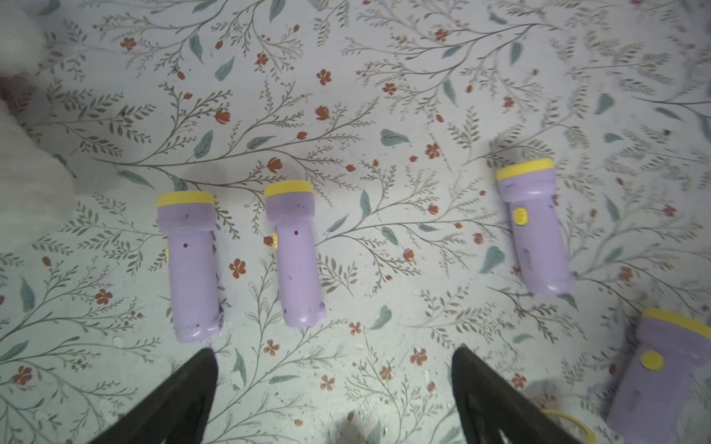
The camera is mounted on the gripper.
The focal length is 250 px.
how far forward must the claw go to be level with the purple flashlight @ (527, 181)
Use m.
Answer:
0.159 metres
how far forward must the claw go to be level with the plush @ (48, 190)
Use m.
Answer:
0.119 metres
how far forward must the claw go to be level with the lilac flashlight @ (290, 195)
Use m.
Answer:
0.142 metres
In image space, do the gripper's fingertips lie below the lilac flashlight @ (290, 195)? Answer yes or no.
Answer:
yes
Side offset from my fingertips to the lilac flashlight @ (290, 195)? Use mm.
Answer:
43 millimetres to the left
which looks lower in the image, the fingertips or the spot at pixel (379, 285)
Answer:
the fingertips
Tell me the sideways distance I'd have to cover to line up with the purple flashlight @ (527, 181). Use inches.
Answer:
6.9 inches to the right
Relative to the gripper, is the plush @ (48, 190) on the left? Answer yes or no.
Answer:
yes
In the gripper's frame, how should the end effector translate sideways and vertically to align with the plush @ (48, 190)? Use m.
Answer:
0.224 metres to the left / 0.021 metres up
